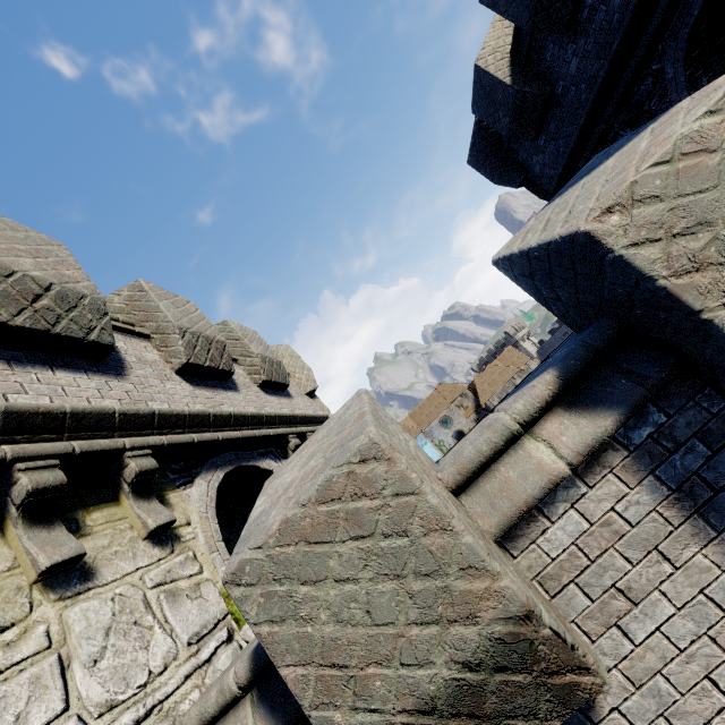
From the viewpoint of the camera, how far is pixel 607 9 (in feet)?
19.1

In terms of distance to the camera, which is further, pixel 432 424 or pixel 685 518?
pixel 432 424

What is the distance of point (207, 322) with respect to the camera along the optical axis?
23.1 feet

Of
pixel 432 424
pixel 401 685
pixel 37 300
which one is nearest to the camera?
pixel 401 685

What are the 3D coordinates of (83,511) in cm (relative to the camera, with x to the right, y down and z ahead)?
(-260, 139, 337)

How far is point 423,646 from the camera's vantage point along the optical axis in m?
1.91

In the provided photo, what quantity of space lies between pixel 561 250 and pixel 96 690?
14.1ft

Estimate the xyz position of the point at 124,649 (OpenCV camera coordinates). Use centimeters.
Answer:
(-183, 221, 279)

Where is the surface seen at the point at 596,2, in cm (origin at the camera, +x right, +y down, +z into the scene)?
(379, -582, 587)

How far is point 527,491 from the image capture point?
2303 millimetres

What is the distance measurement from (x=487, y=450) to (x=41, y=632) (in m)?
3.31

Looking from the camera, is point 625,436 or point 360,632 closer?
point 360,632

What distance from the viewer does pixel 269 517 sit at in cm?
245

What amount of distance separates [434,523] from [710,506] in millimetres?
1663

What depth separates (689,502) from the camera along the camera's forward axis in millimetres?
2162

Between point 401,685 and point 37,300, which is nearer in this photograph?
point 401,685

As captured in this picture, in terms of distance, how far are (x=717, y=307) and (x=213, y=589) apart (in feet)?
15.5

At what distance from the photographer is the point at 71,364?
4.02m

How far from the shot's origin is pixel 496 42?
7.96 m

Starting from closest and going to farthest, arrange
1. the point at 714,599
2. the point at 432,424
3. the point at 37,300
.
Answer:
the point at 714,599 → the point at 37,300 → the point at 432,424

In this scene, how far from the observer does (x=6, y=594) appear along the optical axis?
2504mm

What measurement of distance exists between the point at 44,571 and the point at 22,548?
0.27 metres

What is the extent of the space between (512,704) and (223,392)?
18.9ft
